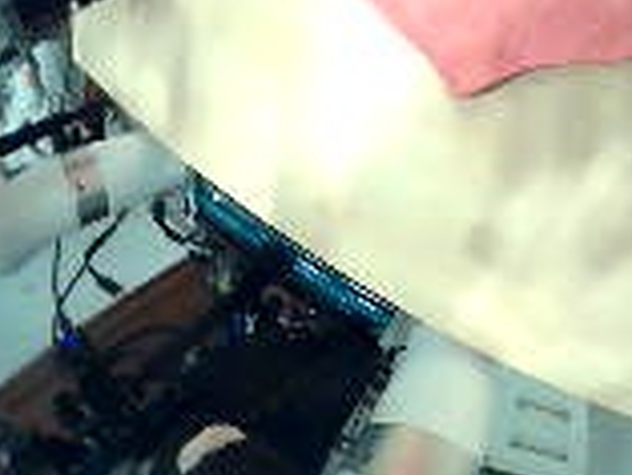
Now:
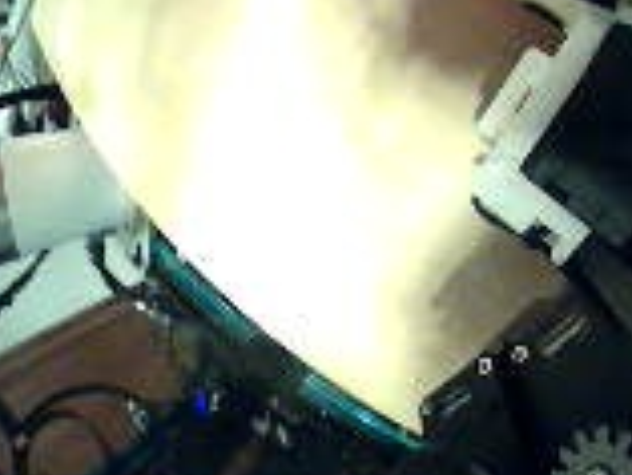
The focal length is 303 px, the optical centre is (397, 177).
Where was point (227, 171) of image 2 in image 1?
[234, 137]
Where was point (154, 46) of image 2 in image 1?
[190, 81]
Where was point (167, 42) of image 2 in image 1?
[196, 79]
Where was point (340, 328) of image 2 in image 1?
[286, 201]
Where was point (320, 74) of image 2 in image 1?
[261, 93]
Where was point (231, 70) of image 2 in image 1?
[229, 93]
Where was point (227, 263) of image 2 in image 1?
[239, 182]
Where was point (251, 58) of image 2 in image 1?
[237, 88]
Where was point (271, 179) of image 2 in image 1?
[252, 137]
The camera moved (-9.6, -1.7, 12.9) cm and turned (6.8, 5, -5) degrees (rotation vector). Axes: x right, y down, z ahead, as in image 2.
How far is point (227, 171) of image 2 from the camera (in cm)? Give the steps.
Same point in image 1: (234, 137)
Lens distortion: too large to triangulate
Estimated depth ≈ 11.2 cm
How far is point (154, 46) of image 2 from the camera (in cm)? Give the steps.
Same point in image 1: (190, 81)
Lens distortion: too large to triangulate
Estimated depth ≈ 11.8 cm
